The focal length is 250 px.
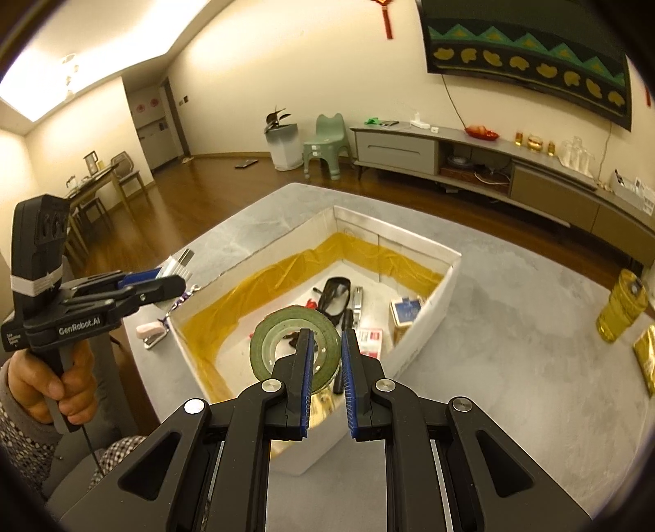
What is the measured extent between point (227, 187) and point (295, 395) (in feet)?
8.777

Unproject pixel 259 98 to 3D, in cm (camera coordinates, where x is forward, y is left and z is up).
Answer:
(239.1, 76.1, 202.3)

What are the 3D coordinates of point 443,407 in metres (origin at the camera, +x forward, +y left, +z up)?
(0.069, -0.040, -0.046)

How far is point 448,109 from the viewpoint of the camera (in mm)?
1325

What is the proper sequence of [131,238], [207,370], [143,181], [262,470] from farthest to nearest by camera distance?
[143,181], [131,238], [207,370], [262,470]

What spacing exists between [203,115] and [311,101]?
8.509 feet

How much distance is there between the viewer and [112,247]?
204.9cm

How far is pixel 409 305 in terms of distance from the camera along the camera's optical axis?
32.1 centimetres

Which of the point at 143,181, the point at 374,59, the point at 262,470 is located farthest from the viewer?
the point at 143,181

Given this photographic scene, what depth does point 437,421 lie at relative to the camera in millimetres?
63

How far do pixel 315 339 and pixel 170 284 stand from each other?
130mm

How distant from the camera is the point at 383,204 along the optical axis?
64.2cm

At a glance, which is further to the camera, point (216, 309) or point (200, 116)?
point (200, 116)

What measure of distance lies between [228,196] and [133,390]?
6.110 feet

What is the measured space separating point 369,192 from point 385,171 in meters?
0.430

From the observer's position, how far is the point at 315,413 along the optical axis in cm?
25.5

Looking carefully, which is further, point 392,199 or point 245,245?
point 392,199

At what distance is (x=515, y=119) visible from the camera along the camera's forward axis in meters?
1.036

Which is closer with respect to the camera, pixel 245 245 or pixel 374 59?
pixel 245 245

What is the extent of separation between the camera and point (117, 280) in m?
0.176

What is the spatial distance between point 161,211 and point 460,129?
2999mm

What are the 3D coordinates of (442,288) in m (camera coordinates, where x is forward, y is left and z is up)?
(0.250, -0.127, -0.019)

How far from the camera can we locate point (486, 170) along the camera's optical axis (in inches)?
51.14
